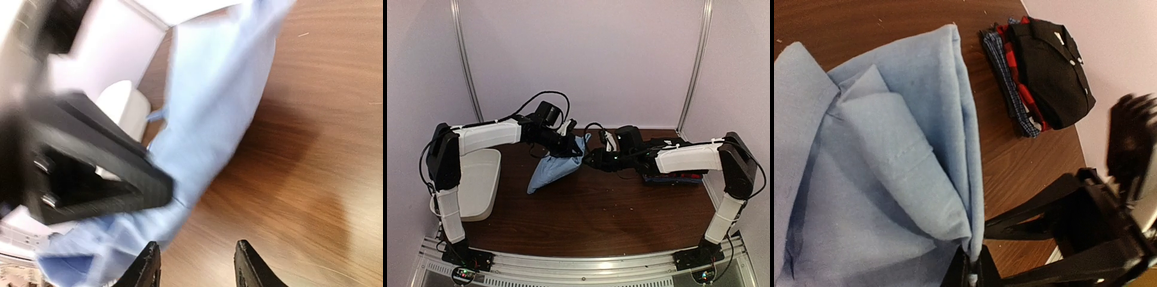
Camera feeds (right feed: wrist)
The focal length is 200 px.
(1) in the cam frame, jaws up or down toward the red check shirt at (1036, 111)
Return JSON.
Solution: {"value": "up"}
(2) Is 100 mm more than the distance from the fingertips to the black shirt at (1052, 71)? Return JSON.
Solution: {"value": false}
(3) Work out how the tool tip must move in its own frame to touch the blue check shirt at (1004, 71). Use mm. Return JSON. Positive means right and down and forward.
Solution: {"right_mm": 56, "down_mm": -74, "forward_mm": 301}
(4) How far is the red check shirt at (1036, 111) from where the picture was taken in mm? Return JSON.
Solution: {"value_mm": 324}
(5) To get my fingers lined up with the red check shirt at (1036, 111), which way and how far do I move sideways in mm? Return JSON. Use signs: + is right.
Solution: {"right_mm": 106}
